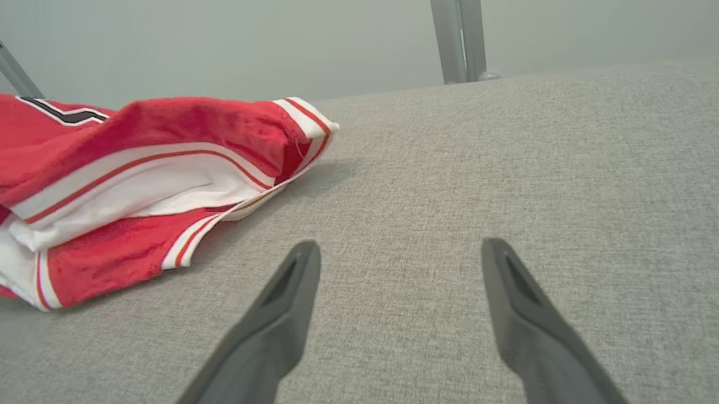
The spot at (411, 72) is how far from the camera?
692 mm
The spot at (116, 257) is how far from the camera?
247 mm
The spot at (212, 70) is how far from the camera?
815 mm
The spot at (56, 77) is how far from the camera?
970 mm
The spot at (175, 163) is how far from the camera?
255 mm
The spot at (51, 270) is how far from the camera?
249 mm
